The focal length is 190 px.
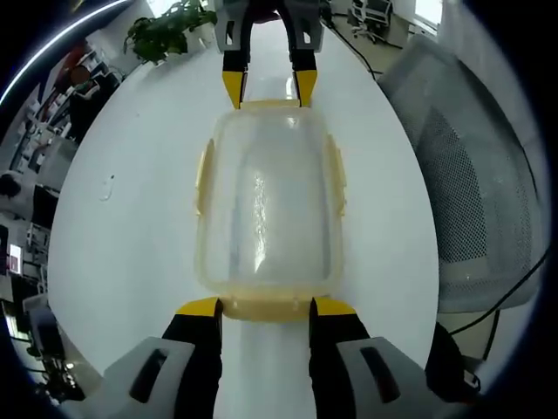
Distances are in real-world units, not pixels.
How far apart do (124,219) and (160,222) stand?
0.107 meters

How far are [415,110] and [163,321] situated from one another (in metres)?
0.557

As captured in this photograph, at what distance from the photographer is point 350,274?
180 millimetres

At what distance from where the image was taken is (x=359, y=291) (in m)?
0.172

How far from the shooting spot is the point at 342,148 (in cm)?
23.1

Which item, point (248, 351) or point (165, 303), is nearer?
point (248, 351)

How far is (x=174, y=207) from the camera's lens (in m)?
0.242

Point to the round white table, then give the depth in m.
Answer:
(131, 227), 0.248 m

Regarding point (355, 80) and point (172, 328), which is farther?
point (355, 80)

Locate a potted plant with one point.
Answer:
[166,30]

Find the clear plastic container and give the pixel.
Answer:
[266, 205]

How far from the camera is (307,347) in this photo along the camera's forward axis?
0.522 ft

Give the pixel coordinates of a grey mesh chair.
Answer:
(471, 201)

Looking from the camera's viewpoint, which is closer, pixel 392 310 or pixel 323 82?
pixel 392 310

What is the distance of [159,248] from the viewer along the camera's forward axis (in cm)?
22.6

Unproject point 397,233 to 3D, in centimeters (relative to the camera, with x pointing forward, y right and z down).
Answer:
(18.3, 14.7, 2.5)

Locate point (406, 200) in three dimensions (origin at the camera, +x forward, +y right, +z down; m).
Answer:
(0.193, 0.172, -0.015)

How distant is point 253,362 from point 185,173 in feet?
0.914

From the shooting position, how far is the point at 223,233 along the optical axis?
6.82 inches

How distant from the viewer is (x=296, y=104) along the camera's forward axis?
7.05 inches

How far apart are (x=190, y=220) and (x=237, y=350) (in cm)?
17.7
